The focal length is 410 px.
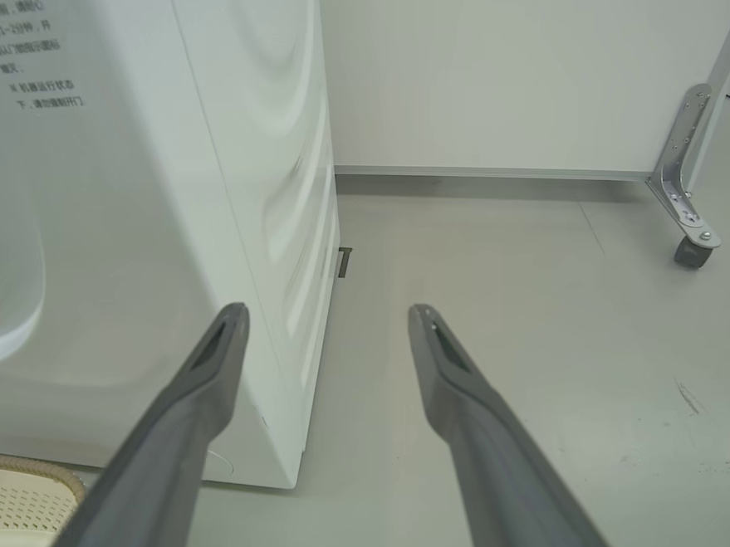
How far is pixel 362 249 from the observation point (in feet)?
2.327

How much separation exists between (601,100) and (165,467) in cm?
79.1

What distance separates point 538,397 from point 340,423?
0.237 m

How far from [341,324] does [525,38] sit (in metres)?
0.493

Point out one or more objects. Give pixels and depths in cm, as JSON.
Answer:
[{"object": "caster", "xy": [693, 255], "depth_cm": 66.1}]

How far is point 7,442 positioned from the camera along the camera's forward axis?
0.376m

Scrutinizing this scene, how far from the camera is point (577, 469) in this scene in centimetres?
44.6

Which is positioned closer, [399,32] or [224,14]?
[224,14]

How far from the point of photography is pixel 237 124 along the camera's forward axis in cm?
22.7

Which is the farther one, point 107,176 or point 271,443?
point 271,443

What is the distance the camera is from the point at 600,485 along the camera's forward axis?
0.434m

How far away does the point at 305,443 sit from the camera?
439 mm

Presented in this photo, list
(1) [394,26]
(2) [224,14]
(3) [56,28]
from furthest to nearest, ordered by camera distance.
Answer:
(1) [394,26], (2) [224,14], (3) [56,28]

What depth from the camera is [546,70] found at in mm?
646

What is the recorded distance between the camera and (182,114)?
0.545 feet

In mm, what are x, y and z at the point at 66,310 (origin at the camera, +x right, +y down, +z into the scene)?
(-174, 21, 215)

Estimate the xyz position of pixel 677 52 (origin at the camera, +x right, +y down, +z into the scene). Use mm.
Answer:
(447, -318, 624)

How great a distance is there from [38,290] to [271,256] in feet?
0.500
